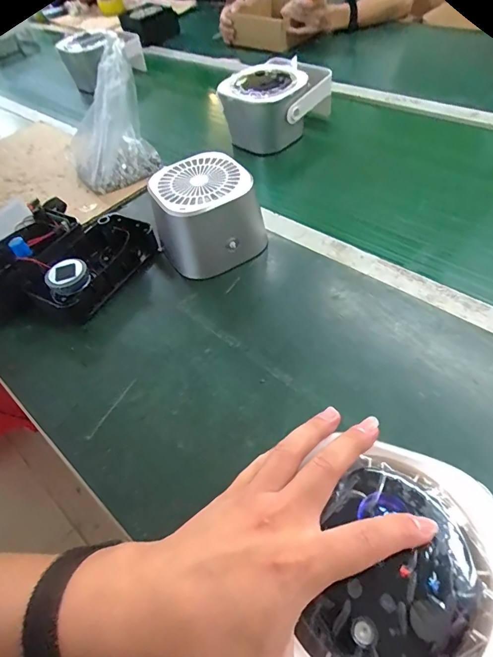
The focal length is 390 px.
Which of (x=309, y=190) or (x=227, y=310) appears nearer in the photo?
(x=227, y=310)

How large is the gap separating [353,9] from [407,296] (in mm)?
986

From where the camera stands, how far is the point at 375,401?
39.7 cm

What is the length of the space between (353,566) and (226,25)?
1.330 meters

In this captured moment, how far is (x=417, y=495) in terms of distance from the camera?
0.244 meters

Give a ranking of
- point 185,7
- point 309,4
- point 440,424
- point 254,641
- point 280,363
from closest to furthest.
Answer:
point 254,641 → point 440,424 → point 280,363 → point 309,4 → point 185,7

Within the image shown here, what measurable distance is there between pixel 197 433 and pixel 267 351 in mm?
119

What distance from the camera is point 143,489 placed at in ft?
1.233

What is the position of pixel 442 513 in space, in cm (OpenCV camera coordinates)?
(11.9, 11.2, 23.9)

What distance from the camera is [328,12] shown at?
100.4cm

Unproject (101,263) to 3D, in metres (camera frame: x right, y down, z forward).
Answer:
(-0.191, -0.085, 0.518)

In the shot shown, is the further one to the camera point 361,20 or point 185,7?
point 185,7

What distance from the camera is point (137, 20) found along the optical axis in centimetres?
115.8

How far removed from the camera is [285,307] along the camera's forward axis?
0.482 metres

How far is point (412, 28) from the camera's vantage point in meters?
1.079

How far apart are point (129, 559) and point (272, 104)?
701mm

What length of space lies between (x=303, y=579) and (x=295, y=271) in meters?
0.382

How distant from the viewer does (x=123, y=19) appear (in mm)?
1137

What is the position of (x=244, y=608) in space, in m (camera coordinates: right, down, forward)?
(-0.001, 0.135, 0.189)

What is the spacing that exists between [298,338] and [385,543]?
265 mm

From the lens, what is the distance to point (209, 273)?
52.0cm

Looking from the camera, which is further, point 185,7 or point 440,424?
point 185,7

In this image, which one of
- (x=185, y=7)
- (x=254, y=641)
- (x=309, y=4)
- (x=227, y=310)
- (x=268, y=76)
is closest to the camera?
(x=254, y=641)
